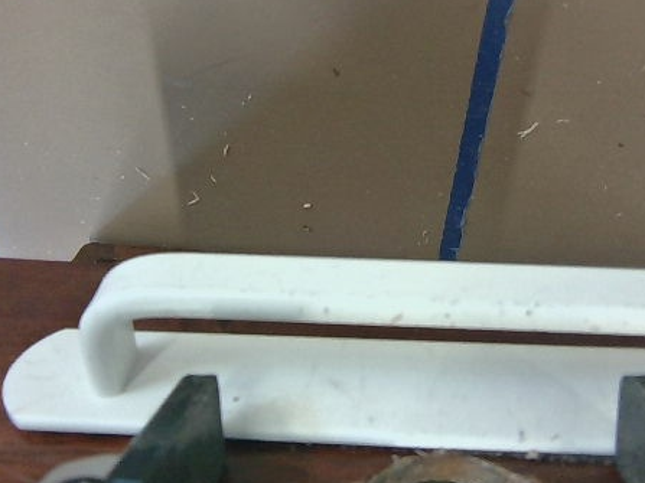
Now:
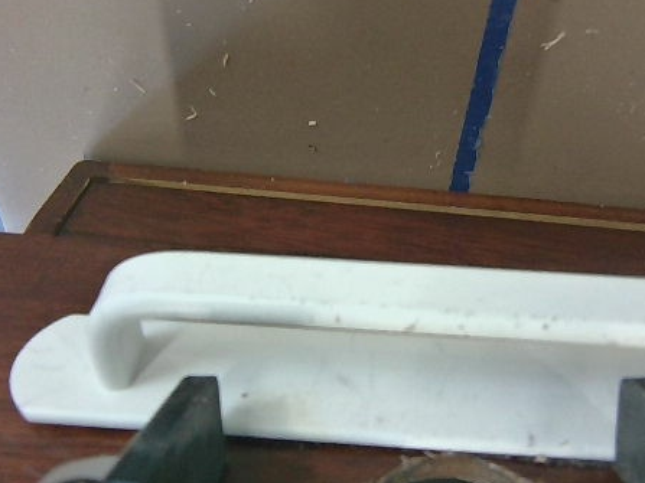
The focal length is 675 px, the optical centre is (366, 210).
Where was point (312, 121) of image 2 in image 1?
[306, 204]
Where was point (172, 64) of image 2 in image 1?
[176, 154]
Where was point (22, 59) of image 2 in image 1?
[35, 151]
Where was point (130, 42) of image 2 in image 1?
[137, 135]
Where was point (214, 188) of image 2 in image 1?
hidden
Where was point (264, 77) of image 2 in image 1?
[262, 164]
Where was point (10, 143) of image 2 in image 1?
[21, 228]
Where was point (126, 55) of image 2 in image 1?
[133, 146]
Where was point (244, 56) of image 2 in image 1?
[243, 147]
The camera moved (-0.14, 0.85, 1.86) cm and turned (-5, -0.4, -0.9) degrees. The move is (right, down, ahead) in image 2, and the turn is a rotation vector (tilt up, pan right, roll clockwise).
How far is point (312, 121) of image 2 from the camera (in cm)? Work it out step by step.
Match in image 1: (306, 204)
Lens distortion: small
With the camera's turn undone = (306, 204) rotated by (5, 0.4, 0.9) degrees = (311, 144)
Shift in y = 144 - 121 = 23 px
Pixels from centre = 144 - 210 = -66 px
Depth = (focal length * move down - pixels from centre * move ahead) / shift = (675 * 0.85 - (-66) * 1.86) / 23 = (573.75 - (-122.76)) / 23 = 696.51 / 23 = 30.3 cm
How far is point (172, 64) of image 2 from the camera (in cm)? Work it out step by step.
Match in image 1: (176, 154)
Lens distortion: small
With the camera's turn undone = (176, 154) rotated by (5, 0.4, 0.9) degrees = (180, 91)
Shift in y = 91 - 64 = 27 px
Pixels from centre = 91 - 210 = -119 px
Depth = (focal length * move down - pixels from centre * move ahead) / shift = (675 * 0.85 - (-119) * 1.86) / 27 = (573.75 - (-221.34)) / 27 = 795.09 / 27 = 29.4 cm
